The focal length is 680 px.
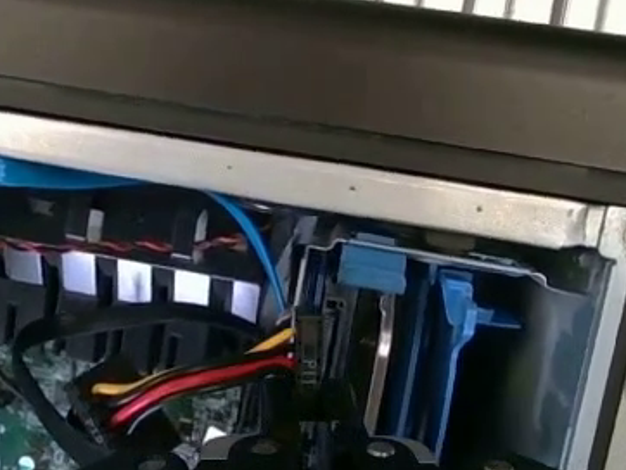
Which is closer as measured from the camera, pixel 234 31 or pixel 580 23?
pixel 234 31

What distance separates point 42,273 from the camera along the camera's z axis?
0.781 feet

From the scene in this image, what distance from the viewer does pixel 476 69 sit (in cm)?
15.0

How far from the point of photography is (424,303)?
211 millimetres

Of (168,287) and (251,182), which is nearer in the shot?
(251,182)

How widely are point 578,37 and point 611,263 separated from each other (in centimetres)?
5.1

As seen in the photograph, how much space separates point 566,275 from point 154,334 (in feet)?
0.46

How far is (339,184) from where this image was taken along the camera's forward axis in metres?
0.15

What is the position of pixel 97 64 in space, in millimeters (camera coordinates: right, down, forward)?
(-50, -39, 152)

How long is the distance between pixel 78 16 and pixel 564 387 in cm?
15.4

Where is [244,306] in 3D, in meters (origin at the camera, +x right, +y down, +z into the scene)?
(-0.024, 0.024, 0.233)

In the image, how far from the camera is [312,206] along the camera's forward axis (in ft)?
0.51

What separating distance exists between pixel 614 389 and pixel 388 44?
0.09m

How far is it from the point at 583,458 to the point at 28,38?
16.1 cm

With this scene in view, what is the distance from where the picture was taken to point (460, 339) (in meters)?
0.19

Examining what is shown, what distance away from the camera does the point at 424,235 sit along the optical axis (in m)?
0.17

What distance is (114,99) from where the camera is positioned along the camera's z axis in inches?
6.06

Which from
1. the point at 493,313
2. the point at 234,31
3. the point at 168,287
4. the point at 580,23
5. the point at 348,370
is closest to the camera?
the point at 234,31

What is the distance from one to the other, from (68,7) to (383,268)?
9.7cm

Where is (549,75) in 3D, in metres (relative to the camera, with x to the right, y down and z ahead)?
(0.051, -0.034, 0.149)

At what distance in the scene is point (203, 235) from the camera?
0.22 m

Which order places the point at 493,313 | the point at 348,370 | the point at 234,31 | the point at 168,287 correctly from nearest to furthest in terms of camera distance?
1. the point at 234,31
2. the point at 348,370
3. the point at 493,313
4. the point at 168,287

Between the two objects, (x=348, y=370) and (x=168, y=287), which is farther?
(x=168, y=287)
